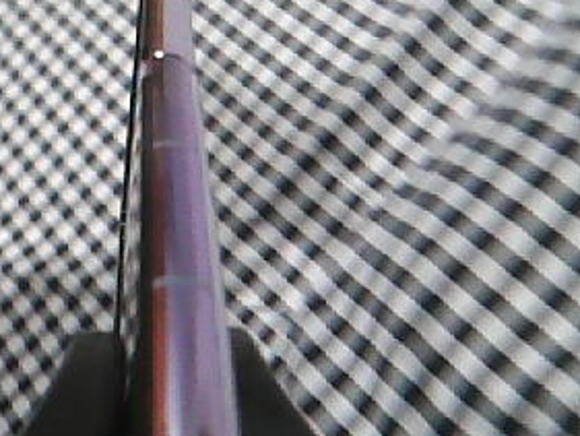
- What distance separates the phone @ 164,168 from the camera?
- approx. 135 millimeters
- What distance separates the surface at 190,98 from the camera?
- approx. 154 millimeters
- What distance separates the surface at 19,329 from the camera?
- approx. 704 millimeters
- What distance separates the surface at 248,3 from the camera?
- approx. 760 millimeters
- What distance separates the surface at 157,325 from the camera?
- approx. 111 millimeters
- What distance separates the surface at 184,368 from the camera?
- approx. 102 millimeters
